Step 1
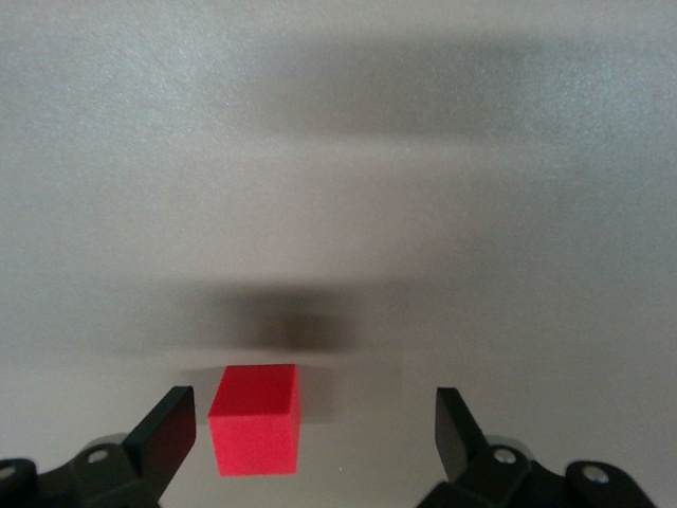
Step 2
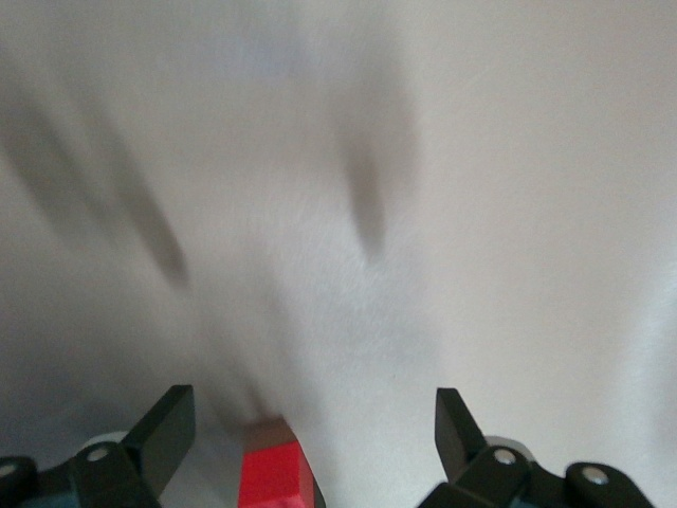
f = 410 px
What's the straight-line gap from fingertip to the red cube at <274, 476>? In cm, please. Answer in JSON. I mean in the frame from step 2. {"result_cm": 8.1}
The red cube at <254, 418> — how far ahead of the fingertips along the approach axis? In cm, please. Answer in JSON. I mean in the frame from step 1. {"result_cm": 0.8}
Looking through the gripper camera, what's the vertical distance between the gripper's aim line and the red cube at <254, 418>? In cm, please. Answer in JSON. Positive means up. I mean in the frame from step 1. {"up_cm": -0.6}
